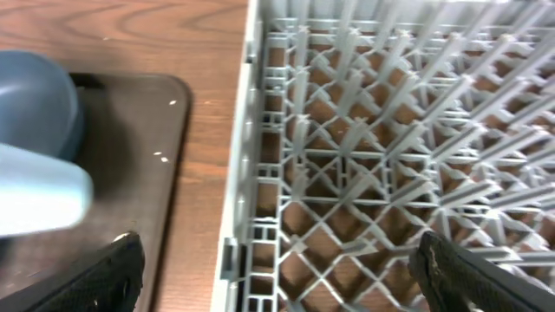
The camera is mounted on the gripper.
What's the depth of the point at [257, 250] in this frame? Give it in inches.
Approximately 11.2 in.
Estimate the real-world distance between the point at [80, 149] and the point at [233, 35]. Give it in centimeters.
About 25.1 cm apart.
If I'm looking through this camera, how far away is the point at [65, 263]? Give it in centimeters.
Looks like 28.9 cm.
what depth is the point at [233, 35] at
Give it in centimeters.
Looks like 40.6 cm.
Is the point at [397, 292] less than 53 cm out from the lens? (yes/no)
yes
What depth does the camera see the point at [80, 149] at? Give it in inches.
The point at [80, 149] sits about 13.3 in away.
